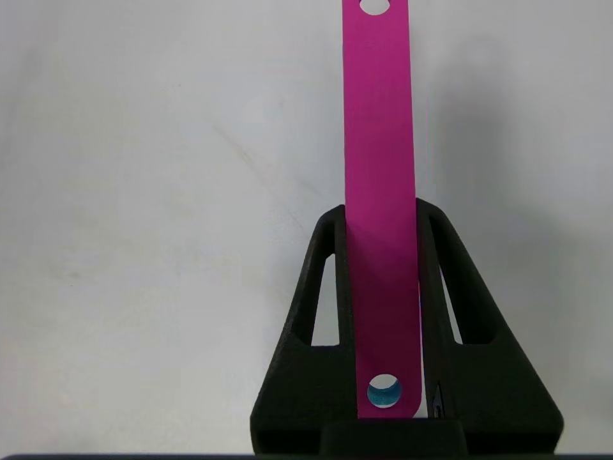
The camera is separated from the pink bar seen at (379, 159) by 11.4 centimeters.
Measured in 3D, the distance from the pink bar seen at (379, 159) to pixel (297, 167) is 6.5 centimeters.
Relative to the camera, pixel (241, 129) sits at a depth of 18.1 centimeters.
